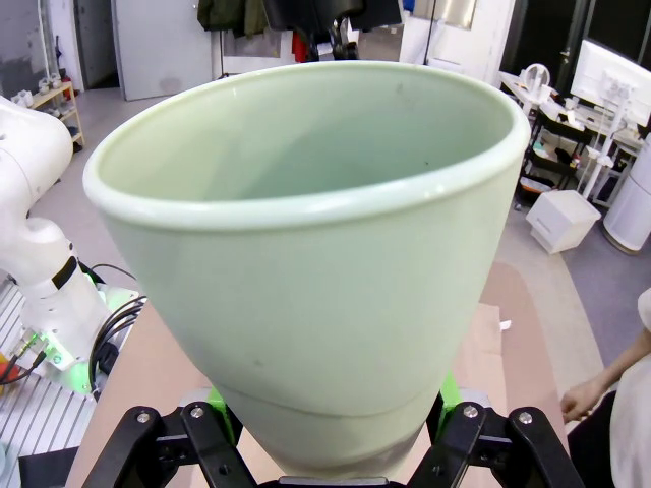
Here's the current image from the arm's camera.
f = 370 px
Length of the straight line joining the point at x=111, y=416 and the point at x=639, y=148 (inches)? around 128.0 inches
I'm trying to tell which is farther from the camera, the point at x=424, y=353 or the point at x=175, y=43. the point at x=175, y=43
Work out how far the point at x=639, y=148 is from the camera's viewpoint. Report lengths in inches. around 79.4 inches
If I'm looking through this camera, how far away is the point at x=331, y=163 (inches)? around 4.7 inches
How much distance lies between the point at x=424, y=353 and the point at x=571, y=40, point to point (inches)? around 164.5 inches
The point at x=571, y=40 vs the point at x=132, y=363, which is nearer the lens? the point at x=132, y=363
